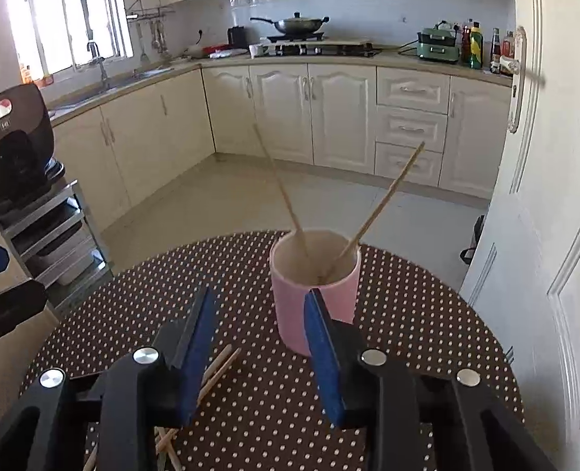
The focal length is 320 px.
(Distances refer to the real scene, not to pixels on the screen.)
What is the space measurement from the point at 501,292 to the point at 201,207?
158.2cm

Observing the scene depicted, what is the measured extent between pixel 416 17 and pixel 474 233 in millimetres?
1373

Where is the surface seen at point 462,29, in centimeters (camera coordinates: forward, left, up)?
(139.5, -105.9, 117.4)

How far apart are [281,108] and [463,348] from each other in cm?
182.2

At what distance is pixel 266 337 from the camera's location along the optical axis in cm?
33.4

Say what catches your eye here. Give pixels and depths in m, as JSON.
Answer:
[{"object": "round dotted table", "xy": [415, 346], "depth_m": 0.307}, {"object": "dark appliance", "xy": [10, 144], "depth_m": 0.554}, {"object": "pink cup", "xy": [292, 315], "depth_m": 0.279}]

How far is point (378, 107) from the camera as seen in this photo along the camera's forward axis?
159.3 cm

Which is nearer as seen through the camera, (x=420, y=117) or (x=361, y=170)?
(x=420, y=117)

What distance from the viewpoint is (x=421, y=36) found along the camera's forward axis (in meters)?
1.358

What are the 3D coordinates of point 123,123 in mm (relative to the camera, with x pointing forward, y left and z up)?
(1500, 898, 607)

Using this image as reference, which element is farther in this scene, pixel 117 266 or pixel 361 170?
pixel 361 170

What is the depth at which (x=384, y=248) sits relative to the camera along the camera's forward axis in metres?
1.433

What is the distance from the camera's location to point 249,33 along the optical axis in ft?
6.801

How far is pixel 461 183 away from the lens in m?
1.611

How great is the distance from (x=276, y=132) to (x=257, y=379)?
1874 millimetres

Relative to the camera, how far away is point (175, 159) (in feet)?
6.408

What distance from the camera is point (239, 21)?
204.3cm

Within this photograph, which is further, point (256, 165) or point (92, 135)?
point (256, 165)
